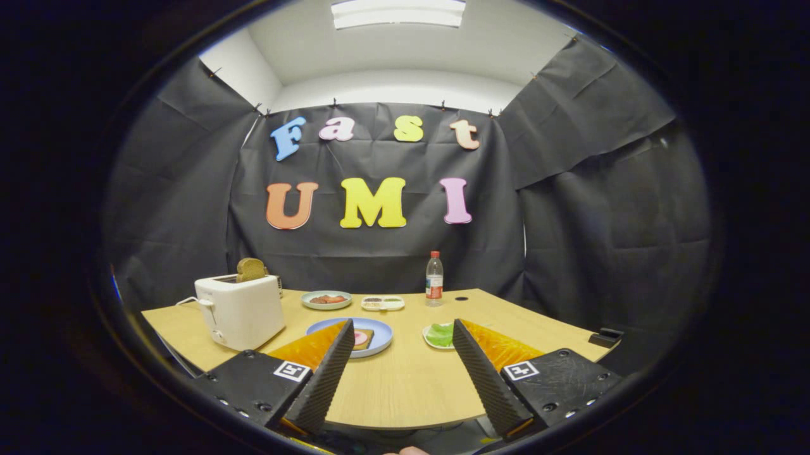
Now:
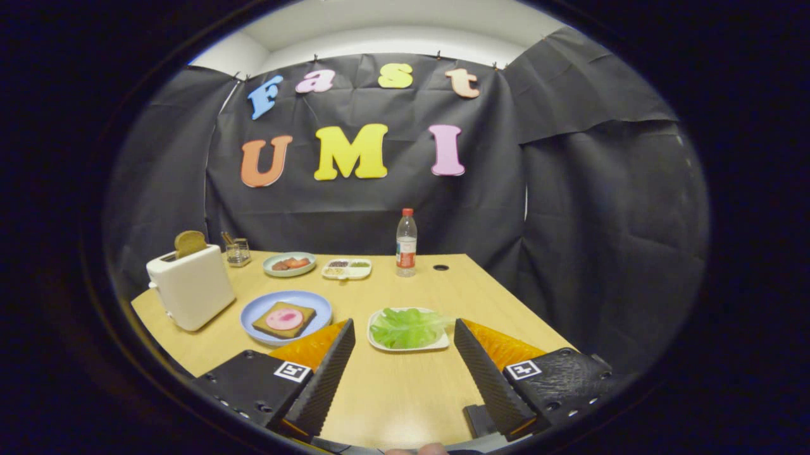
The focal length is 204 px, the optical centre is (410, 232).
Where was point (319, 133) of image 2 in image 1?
[344, 183]
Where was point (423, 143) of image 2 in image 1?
[436, 195]
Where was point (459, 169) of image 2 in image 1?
[467, 217]
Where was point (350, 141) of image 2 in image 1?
[373, 193]
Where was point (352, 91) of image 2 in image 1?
[371, 143]
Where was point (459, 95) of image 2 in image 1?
[463, 147]
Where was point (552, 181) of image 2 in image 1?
[545, 219]
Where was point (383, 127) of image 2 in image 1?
[401, 181]
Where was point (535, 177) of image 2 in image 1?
[531, 217]
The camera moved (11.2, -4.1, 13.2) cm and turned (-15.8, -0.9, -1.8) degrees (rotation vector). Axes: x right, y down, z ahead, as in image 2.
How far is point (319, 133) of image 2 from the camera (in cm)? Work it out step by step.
In image 1: (344, 183)
Lens distortion: too large to triangulate
Depth by eye ≈ 83.2 cm
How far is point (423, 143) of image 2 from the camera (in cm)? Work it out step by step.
In image 1: (436, 195)
Lens distortion: too large to triangulate
Depth by eye ≈ 89.5 cm
